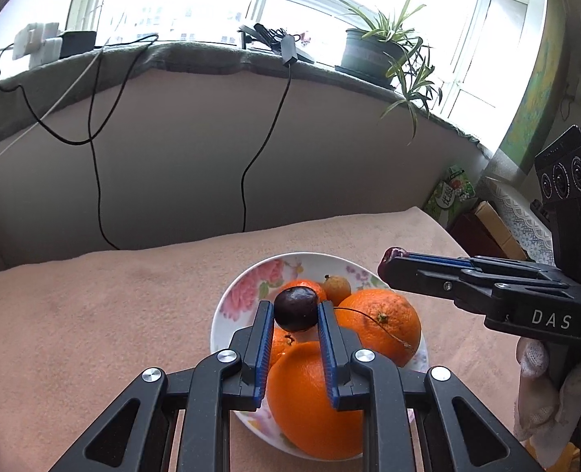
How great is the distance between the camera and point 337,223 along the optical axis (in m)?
0.342

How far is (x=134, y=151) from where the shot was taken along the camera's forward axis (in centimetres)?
27.0

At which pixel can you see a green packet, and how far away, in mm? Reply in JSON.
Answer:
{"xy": [452, 189], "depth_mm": 704}

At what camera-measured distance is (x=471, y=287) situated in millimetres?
91

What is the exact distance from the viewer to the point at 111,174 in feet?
0.887

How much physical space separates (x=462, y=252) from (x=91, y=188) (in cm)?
61.3

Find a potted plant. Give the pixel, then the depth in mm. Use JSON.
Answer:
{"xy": [374, 55], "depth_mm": 390}

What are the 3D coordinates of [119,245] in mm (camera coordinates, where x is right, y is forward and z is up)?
(-282, 343, -13)

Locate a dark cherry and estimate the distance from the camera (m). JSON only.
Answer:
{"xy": [296, 308], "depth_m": 0.115}

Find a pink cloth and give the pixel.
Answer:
[77,320]

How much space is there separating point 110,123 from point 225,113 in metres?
0.157

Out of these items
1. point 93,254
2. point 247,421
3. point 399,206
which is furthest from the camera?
point 399,206

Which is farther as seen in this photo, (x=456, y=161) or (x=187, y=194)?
(x=456, y=161)

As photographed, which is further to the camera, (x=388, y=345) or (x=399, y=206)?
(x=399, y=206)

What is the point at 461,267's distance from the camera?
4.24 inches

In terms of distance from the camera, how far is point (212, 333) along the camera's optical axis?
0.152 m

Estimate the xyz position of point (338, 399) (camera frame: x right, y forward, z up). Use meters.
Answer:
(0.014, 0.063, -0.049)

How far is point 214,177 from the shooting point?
0.359 m

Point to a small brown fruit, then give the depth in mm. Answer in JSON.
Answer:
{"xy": [337, 286], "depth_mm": 205}

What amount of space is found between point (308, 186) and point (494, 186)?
3.451 ft

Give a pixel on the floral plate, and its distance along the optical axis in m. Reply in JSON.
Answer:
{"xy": [236, 299], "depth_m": 0.183}

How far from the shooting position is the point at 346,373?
71 millimetres

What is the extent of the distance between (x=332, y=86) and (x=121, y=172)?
1.130 feet
